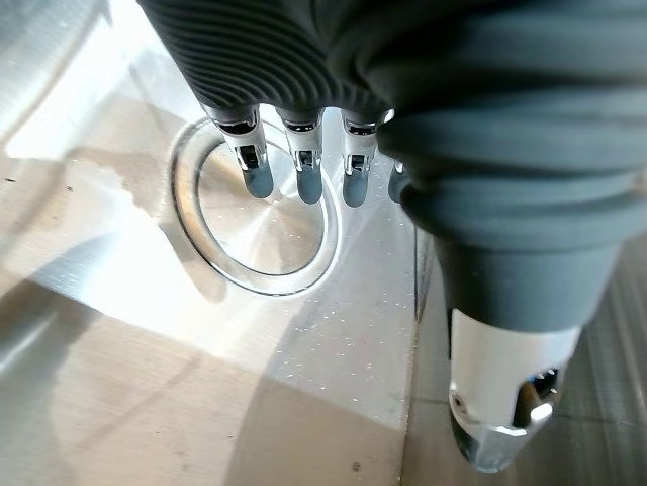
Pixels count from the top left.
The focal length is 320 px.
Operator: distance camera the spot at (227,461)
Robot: Roughly 18.6 cm from the viewpoint.
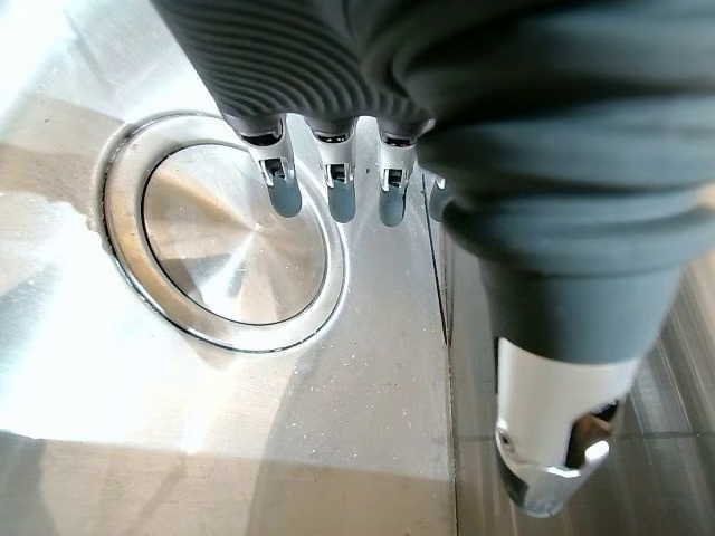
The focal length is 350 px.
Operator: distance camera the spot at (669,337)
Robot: Roughly 21.9 cm from the viewpoint.
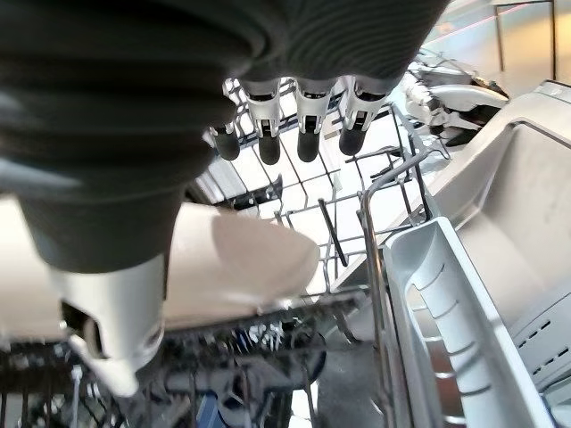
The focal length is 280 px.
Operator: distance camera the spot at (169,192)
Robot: Roughly 6.1 cm from the viewpoint.
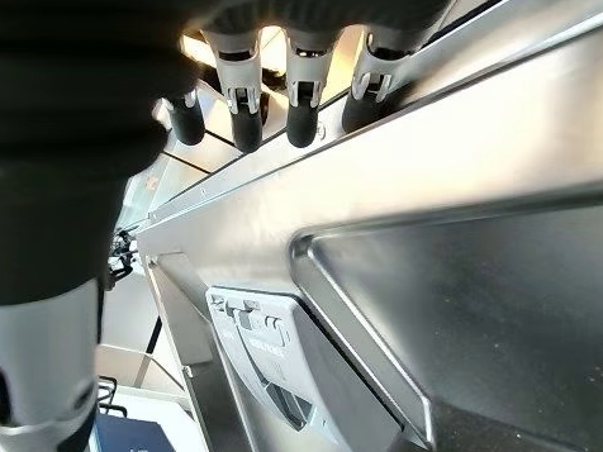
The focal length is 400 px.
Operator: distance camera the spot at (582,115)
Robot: Roughly 10.1 cm from the viewpoint.
